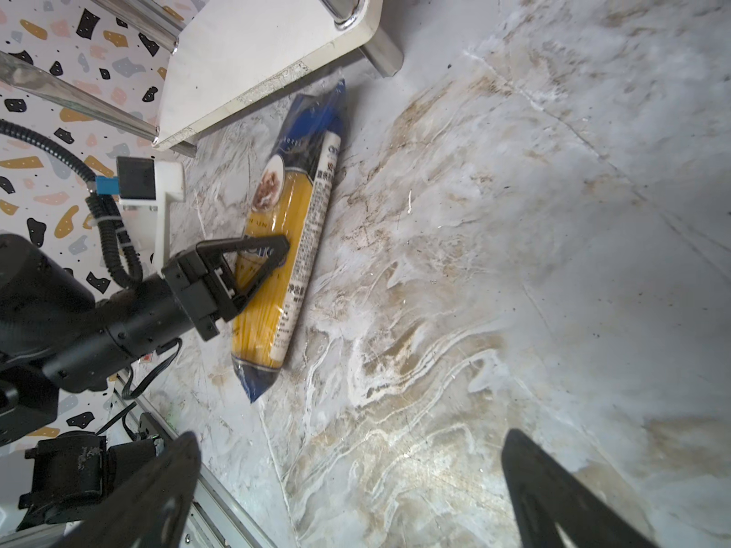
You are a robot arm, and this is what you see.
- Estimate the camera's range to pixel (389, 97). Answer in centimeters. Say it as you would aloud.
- twenty-nine centimetres
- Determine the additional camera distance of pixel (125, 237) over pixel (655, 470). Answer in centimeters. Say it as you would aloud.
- nine centimetres
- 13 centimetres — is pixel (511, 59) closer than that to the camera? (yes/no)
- no
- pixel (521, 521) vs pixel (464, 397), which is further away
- pixel (464, 397)
